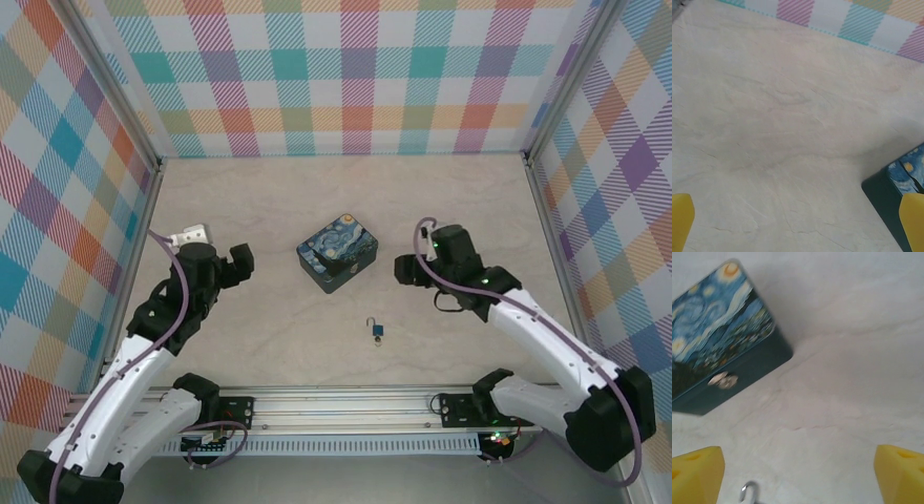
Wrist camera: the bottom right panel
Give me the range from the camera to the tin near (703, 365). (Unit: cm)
22.3 cm.

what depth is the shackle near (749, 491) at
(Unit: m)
0.246 m.

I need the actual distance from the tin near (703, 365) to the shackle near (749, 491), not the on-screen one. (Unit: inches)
6.3 in.

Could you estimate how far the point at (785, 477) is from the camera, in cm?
24.1 cm.

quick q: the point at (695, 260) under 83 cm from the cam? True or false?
True.

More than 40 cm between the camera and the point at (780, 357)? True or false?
False.

